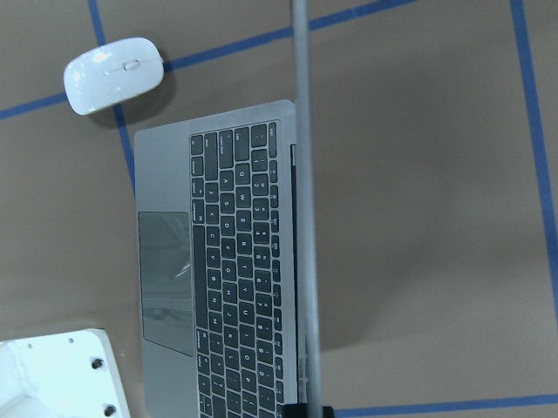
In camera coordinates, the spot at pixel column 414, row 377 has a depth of 41 cm.
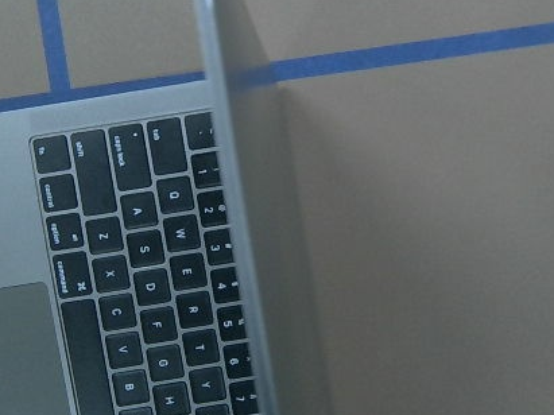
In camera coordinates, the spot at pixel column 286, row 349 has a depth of 12 cm.
